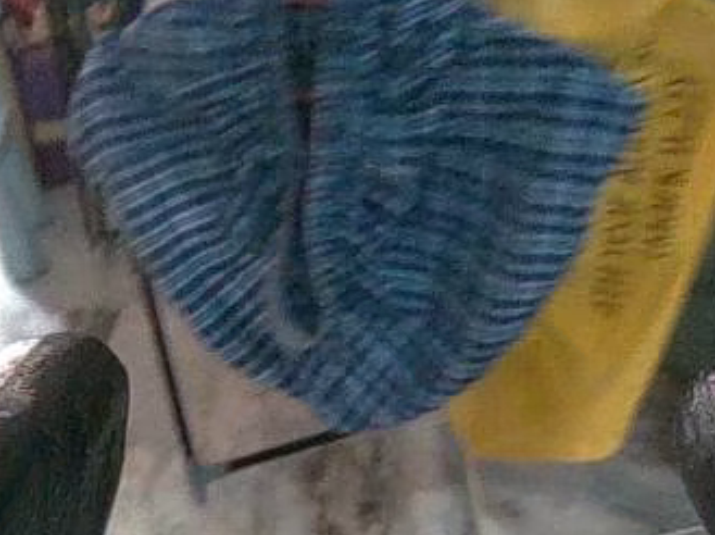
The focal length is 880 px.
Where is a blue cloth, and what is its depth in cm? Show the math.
Pixel: (361, 262)
Edge pixels: (125, 31), (546, 296)
Span in the image = √((546 - 125)² + (296 - 31)²) = 497 px
Actual span ≈ 37.0 cm
Depth = focal length · actual span / span in the image = 880 · 37.0 / 497 = 65.5 cm
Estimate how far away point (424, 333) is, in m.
0.712
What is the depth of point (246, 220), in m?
0.683
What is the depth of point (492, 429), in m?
0.829
